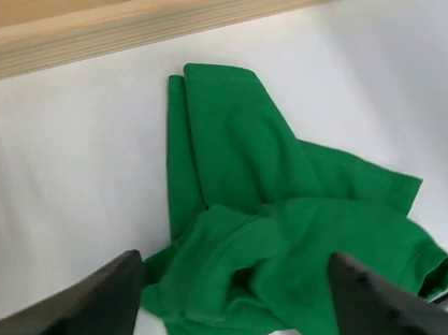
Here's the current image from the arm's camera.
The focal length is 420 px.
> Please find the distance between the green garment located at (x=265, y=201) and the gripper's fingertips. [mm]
263 mm
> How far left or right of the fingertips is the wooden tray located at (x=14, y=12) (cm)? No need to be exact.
left 22 cm
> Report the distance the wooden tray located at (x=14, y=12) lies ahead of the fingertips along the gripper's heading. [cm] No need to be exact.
32 cm
